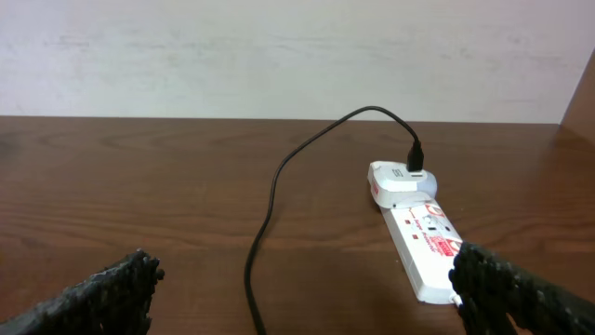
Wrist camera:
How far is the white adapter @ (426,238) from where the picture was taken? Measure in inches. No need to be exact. 12 in.
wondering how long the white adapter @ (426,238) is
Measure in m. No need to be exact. 0.15 m.
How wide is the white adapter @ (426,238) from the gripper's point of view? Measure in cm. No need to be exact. 6 cm.
